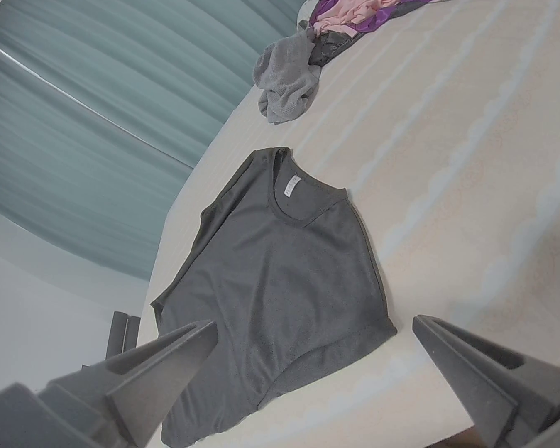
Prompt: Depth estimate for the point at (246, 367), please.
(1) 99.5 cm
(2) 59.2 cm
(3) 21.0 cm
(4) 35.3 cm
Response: 3

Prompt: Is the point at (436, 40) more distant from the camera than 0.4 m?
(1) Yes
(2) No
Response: 2

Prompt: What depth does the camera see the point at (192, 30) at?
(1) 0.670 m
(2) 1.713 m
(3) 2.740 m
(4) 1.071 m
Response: 4

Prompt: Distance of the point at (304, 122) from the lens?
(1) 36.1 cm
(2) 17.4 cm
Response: 1

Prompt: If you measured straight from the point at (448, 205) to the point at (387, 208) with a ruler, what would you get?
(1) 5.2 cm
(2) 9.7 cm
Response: 1

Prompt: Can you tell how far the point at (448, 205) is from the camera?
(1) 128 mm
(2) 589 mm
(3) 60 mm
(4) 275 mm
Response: 1

